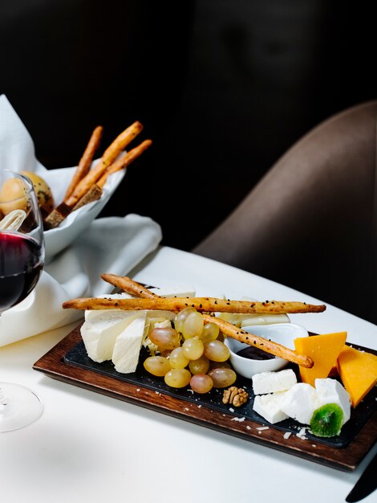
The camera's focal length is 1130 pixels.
Measure the straight-line distance from the bunch of grapes at (191, 354) to the small white bowl at (268, 333). Measure in millimeters. Return JSON.
=> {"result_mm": 112}
The orange cheddar cheese slice at (320, 353): how wide? Measure in millimeters. Return JSON.
=> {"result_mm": 45}
What's the biggest dimension of the small white bowl at (268, 333)? Measure in millimeters. Return JSON.
=> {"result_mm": 83}
